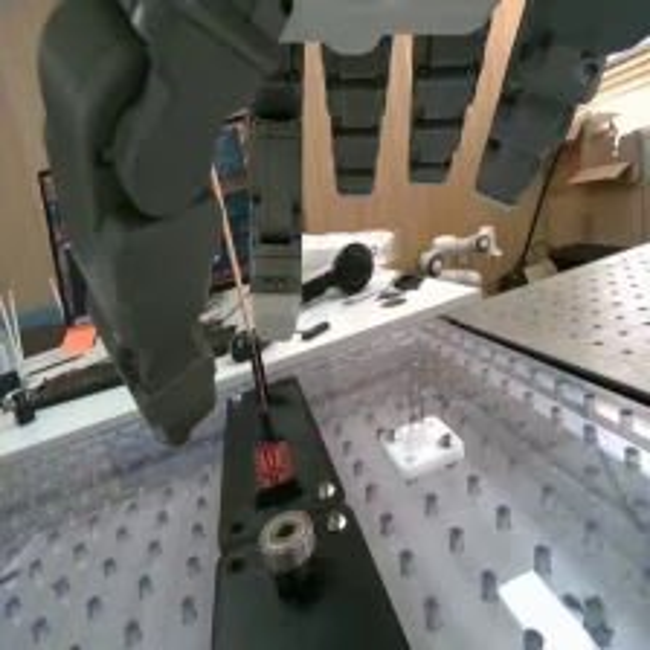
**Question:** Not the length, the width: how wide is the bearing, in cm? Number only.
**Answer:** 2.3

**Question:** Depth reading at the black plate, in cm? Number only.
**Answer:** 16.0

